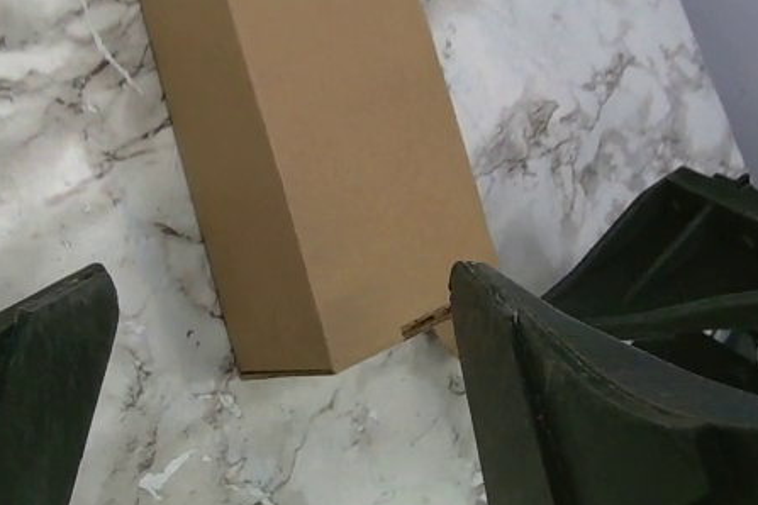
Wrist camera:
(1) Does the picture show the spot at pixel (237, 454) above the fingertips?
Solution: no
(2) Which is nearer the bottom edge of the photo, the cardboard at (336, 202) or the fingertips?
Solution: the fingertips
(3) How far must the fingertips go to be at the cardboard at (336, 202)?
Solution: ~56 mm
